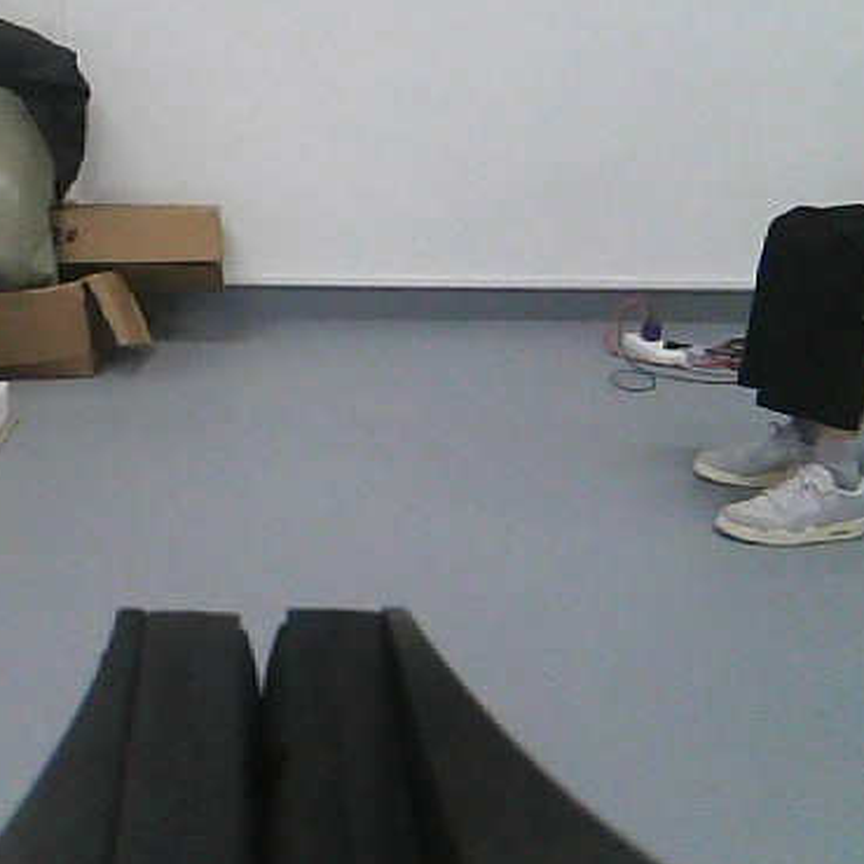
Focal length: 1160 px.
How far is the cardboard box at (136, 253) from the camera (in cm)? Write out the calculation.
Real size: about 22.6 cm
Endpoints: (136, 207), (136, 291)
Apparent size = 291 - 207 = 84 px
Distance = focal length * real size / apparent size = 1160 * 22.6 / 84 = 312.1 cm
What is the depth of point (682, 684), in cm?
169.2
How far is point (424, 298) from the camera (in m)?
3.402
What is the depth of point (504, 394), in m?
2.833
